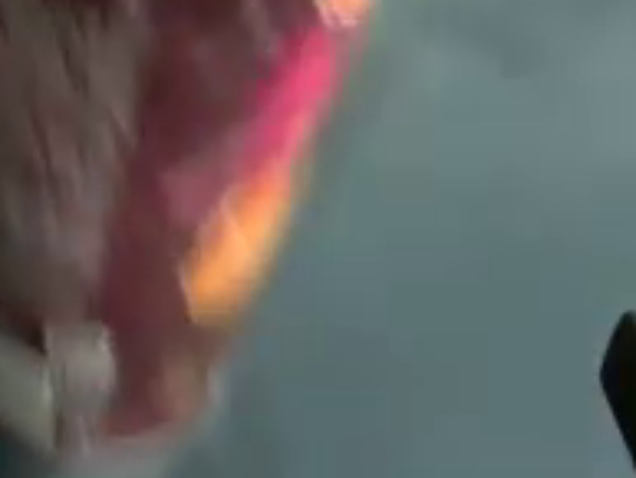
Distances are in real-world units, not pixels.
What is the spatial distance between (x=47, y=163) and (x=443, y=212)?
0.172 m

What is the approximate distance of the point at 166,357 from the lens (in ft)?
0.667

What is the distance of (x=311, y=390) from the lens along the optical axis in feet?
0.895

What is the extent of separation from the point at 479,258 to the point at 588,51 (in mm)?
90

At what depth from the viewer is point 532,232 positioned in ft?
1.031

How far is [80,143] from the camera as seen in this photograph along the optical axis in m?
0.151

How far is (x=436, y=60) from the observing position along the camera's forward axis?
0.345 m

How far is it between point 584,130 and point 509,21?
4.5 cm

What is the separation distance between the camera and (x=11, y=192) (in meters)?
0.165

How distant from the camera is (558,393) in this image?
28.7 centimetres

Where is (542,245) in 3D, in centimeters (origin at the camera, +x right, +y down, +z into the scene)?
(5.9, 0.3, 31.3)

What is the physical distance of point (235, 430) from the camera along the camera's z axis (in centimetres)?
26.2

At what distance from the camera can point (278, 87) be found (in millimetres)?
148

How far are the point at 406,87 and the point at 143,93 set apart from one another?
0.661 feet

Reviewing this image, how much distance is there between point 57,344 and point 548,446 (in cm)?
13.6

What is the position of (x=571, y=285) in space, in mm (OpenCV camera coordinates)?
(66, 14, 307)

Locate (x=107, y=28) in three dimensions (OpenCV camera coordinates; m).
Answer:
(-0.026, -0.025, 0.133)
